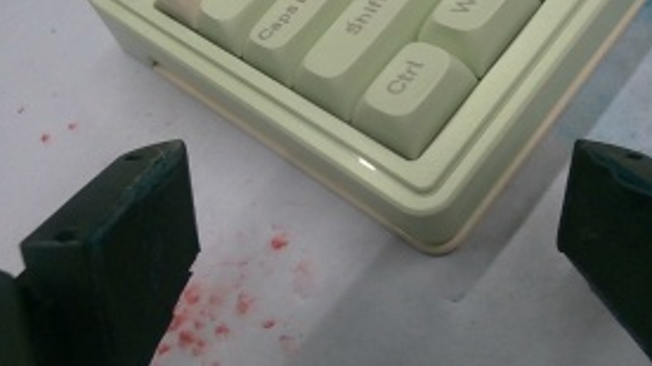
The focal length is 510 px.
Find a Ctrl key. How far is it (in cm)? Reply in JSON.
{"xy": [414, 83], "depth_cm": 10.4}
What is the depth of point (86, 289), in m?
0.070
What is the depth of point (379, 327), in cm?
11.6
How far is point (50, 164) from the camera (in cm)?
17.7
